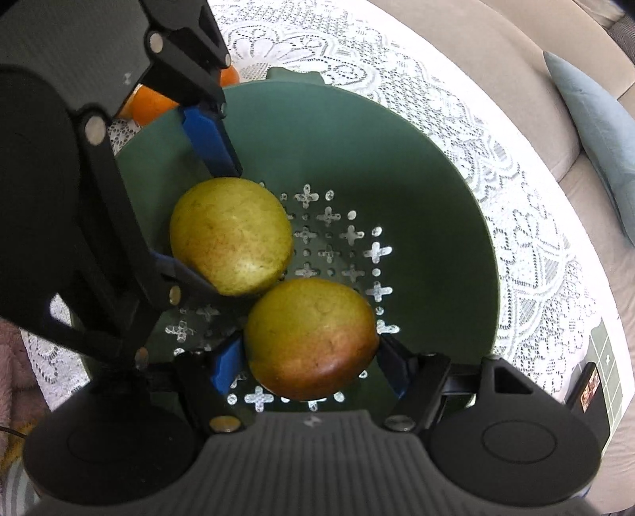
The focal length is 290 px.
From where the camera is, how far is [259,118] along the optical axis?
6.01 inches

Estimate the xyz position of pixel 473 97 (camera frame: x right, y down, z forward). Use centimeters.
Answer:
(20.9, -22.0, 29.9)

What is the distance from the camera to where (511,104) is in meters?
0.327

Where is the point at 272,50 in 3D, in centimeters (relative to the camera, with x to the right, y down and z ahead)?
(-4.4, -23.6, 25.9)

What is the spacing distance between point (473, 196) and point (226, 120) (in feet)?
0.453

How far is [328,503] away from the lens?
0.035 metres

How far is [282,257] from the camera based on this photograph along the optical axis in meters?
0.144

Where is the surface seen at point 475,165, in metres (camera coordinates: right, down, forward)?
(0.164, -0.102, 0.255)

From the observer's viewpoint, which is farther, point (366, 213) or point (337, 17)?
point (337, 17)

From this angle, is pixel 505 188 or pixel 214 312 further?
pixel 505 188

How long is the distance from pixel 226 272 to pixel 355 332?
0.206ft

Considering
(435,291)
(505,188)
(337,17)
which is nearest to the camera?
(435,291)

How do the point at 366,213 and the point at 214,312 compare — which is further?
the point at 366,213

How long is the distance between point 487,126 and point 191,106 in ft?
1.087

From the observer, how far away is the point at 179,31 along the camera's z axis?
75mm

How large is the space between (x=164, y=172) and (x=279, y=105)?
73 millimetres

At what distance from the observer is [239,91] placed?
13.4 centimetres

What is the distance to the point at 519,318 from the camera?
0.705ft

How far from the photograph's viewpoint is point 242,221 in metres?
0.133

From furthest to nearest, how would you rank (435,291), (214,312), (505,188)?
(505,188) > (214,312) > (435,291)

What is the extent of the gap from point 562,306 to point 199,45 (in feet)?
1.199

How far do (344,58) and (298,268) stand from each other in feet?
0.822

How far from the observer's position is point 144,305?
0.266ft
